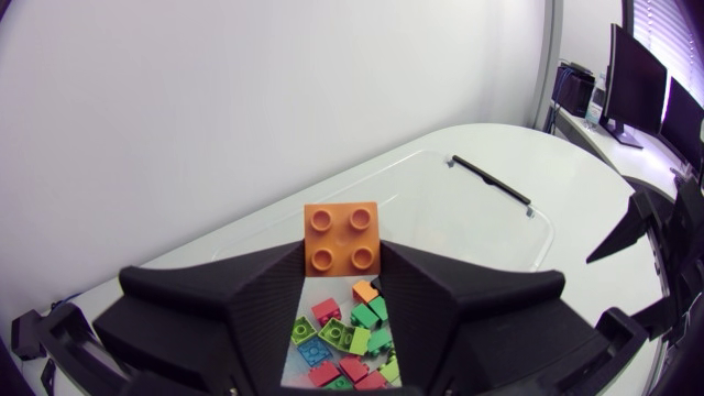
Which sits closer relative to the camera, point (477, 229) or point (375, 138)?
point (477, 229)

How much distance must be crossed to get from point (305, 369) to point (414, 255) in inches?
10.37

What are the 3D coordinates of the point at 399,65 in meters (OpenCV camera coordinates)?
(0.136, -0.267, 0.530)

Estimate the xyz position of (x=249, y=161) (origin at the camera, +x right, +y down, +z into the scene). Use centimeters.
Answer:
(-17.2, -3.4, 44.1)

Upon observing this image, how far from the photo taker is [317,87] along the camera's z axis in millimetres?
448

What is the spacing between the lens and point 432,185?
298 millimetres

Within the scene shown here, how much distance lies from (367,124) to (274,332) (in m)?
0.540

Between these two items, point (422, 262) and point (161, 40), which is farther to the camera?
point (161, 40)

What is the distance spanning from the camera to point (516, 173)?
1.686 ft

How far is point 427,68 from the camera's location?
582 mm

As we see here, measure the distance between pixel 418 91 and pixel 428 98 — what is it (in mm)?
53

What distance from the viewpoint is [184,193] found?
38.8cm

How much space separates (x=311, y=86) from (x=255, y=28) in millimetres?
155

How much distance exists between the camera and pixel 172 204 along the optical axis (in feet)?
1.248

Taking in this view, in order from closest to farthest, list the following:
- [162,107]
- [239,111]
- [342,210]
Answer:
[342,210], [162,107], [239,111]

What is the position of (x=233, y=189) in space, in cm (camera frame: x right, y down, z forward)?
(-20.7, 2.0, 44.8)

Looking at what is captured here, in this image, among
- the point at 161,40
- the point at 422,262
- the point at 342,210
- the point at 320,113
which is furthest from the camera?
the point at 320,113

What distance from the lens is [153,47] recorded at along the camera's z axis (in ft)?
0.810

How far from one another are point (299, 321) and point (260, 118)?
33.2 centimetres

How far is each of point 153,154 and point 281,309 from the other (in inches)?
15.67

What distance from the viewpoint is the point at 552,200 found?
42.2 centimetres

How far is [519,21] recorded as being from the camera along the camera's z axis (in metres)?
0.738

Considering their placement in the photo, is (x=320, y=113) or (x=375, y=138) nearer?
(x=320, y=113)
